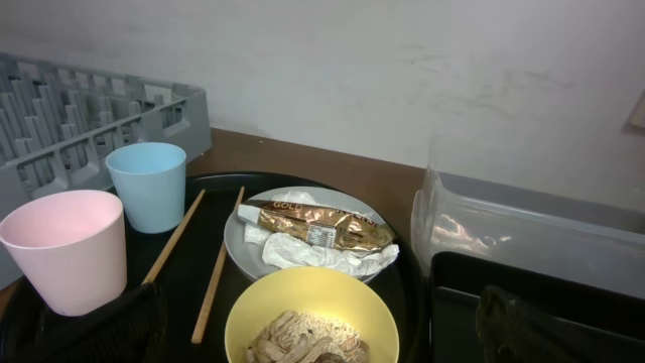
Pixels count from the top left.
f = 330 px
When you look at this picture and think about how far things are from the camera, which would you say is nearer, the spot at pixel (206,279) or the spot at pixel (41,94)?
the spot at pixel (206,279)
In the actual world, the brown-gold wrapped stick at (317,227) is how far from the spot at pixel (206,279)? In cm, please. No need to be exact.
12 cm
Is the brown-gold wrapped stick at (317,227) less than 20 cm away from where the picture was taken? True or false?
false
